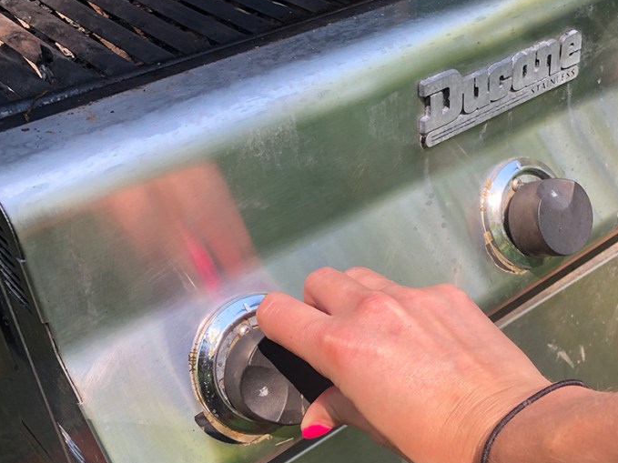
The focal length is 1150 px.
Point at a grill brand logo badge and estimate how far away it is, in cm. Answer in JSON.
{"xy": [495, 87], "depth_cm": 63.5}
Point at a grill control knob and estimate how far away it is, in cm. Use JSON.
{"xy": [248, 377], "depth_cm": 54.4}
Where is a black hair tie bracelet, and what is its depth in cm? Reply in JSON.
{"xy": [500, 427], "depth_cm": 51.1}
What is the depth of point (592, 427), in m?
0.491
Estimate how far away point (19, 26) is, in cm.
65.2
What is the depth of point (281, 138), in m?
0.554
